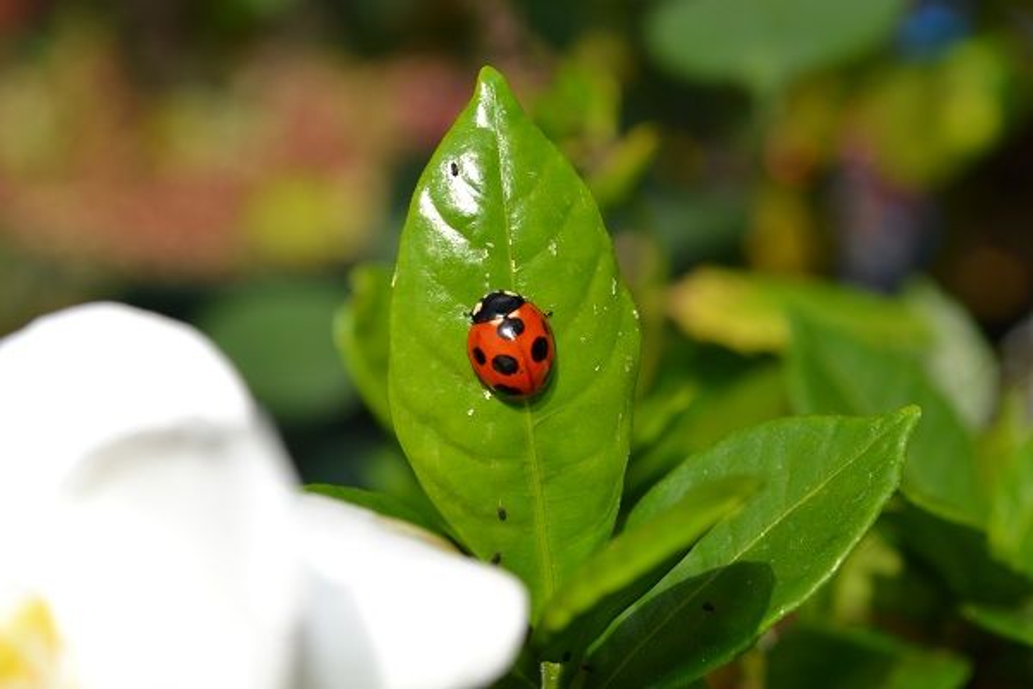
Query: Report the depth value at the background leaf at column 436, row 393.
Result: 16.1 centimetres
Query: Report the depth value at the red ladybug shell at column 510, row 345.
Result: 15.2 centimetres
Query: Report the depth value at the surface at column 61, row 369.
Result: 14.1 centimetres
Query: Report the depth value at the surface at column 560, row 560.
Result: 16.1 centimetres
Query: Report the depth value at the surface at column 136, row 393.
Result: 13.7 centimetres
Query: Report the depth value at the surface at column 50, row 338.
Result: 14.3 centimetres
